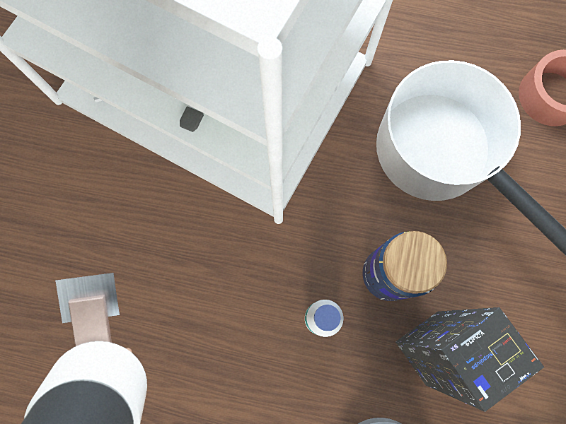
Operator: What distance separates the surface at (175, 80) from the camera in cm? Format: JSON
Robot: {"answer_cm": 42.2}
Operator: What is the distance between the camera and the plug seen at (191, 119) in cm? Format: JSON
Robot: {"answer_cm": 56.3}
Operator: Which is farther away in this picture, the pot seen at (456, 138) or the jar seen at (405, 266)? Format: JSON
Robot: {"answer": "pot"}
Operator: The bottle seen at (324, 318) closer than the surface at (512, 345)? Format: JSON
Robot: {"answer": false}
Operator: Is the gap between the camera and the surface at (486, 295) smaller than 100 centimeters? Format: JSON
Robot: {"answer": true}
